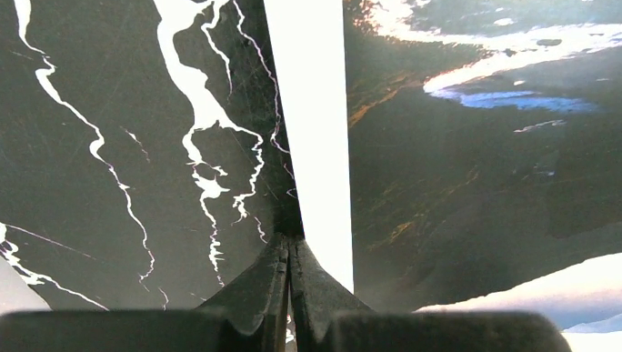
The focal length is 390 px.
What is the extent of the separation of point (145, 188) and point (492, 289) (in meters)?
0.145

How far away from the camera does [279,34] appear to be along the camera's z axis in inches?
3.69

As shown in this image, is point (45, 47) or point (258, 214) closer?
point (45, 47)

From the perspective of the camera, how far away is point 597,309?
179 millimetres

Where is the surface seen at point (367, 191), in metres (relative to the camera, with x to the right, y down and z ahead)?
(0.018, 0.005, 0.130)

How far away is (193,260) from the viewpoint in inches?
6.13

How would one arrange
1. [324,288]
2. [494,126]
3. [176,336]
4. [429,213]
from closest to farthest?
[176,336], [324,288], [494,126], [429,213]

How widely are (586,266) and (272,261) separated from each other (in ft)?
0.428

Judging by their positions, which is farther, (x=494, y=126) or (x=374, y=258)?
(x=374, y=258)

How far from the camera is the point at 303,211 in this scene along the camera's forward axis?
0.132 meters

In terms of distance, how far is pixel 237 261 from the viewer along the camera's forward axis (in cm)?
15.6

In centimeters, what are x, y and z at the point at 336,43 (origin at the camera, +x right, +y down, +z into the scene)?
(0.6, -3.2, 9.6)

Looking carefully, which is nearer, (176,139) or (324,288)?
(324,288)

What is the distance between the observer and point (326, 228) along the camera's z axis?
0.456 feet

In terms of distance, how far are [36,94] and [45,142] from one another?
0.017 m

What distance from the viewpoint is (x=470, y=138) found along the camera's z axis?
0.384 feet

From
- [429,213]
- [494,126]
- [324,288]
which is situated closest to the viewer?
[324,288]

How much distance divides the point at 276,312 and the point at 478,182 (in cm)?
8.3

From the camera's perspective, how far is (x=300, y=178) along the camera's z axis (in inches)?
4.82

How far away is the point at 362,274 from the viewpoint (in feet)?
0.521

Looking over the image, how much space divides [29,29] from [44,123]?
0.028 m

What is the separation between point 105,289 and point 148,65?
0.388 ft

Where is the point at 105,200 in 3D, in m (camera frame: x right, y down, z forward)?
(-0.071, 0.008, 0.132)
